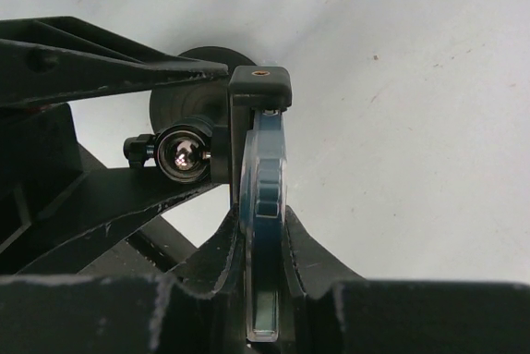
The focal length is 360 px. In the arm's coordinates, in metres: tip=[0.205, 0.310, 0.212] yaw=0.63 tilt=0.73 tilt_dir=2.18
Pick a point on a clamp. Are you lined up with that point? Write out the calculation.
Clamp: pixel (258, 93)
Where the gripper would land if it went straight down: (262, 208)
Offset right in the image ≈ -0.001 m
Offset up in the image ≈ 0.046 m
Image right, in the arm's axes = (cos(yaw), sin(yaw)) = (cos(0.63), sin(0.63)) = (0.808, 0.589)
Image up, in the arm's axes = (-sin(yaw), cos(yaw)) = (-0.589, 0.808)
Move = offset right × image right + offset up × image up = -0.001 × (0.808, 0.589) + 0.046 × (-0.589, 0.808) = (-0.028, 0.037) m
Goal = tip + move = (0.205, 0.310) + (-0.028, 0.037) = (0.177, 0.347) m
Distance to move = √((-0.028)² + 0.037²) = 0.046 m
Lined up (within 0.02 m)? 0.046 ≥ 0.02, so no
